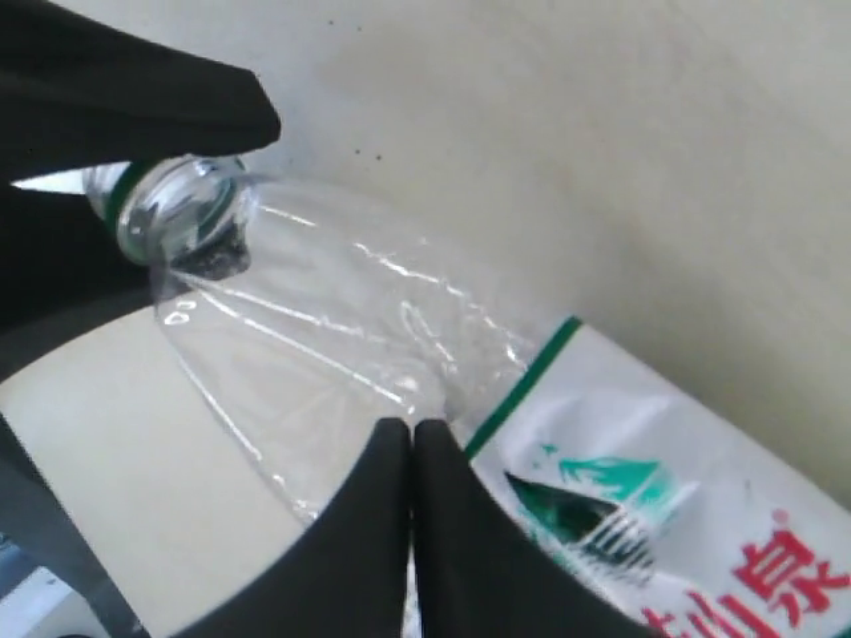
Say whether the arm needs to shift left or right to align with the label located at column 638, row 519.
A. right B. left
A
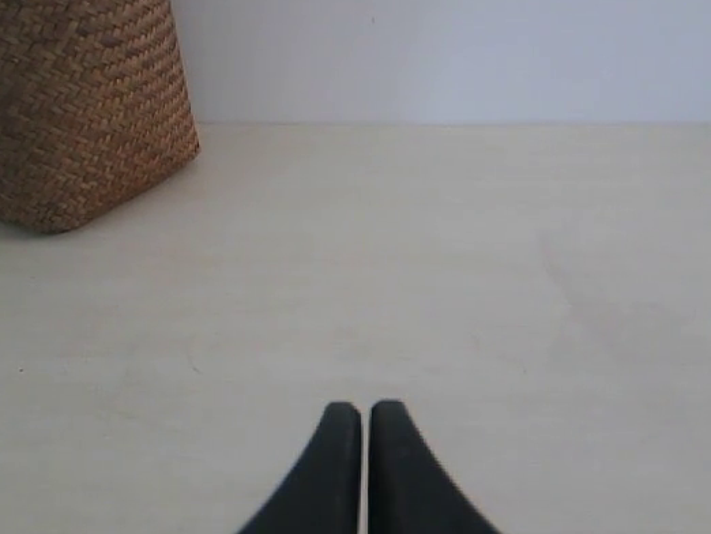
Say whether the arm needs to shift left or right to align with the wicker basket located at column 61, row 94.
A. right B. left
B
